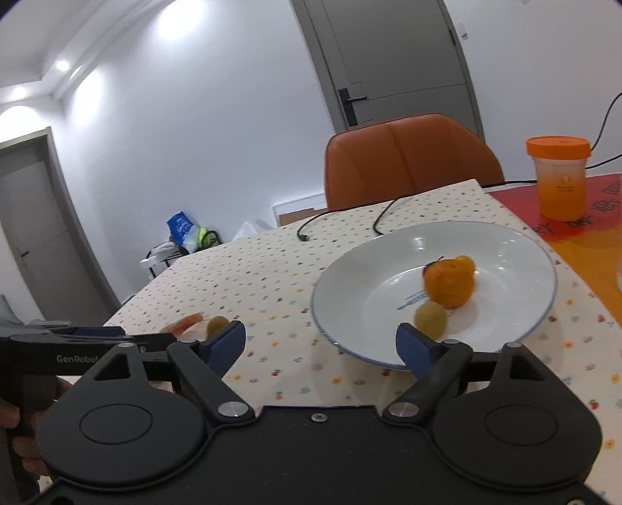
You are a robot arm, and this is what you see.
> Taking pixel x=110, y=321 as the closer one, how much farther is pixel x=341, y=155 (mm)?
211 millimetres.
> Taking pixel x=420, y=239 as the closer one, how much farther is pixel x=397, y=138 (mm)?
388 millimetres.
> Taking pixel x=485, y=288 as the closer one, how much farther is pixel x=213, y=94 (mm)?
1354 millimetres.
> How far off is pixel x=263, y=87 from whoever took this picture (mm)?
1533 millimetres.
